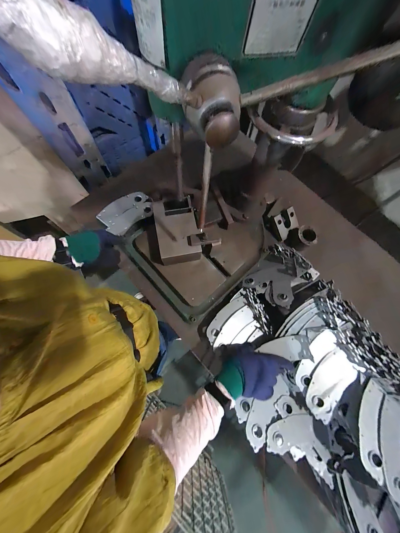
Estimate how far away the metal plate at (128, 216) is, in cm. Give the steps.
Opposite edges: (105, 229), (149, 198)
Physical size ≈ 18.4 cm
Apparent size = √((149 − 105)² + (229 − 198)²) = 54 px
Focal length ≈ 190 px
Depth = focal length × physical size ÷ apparent size = 190 × 18.4 ÷ 54 = 64.7 cm
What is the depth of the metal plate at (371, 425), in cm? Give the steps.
Opposite edges: (372, 378), (371, 476)
Physical size ≈ 21.5 cm
Apparent size = √((372 − 371)² + (476 − 378)²) = 98 px
Depth = focal length × physical size ÷ apparent size = 190 × 21.5 ÷ 98 = 41.7 cm
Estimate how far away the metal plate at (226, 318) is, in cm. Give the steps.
Opposite edges: (245, 299), (211, 344)
Physical size ≈ 17.6 cm
Apparent size = √((245 − 211)² + (344 − 299)²) = 56 px
Depth = focal length × physical size ÷ apparent size = 190 × 17.6 ÷ 56 = 59.7 cm
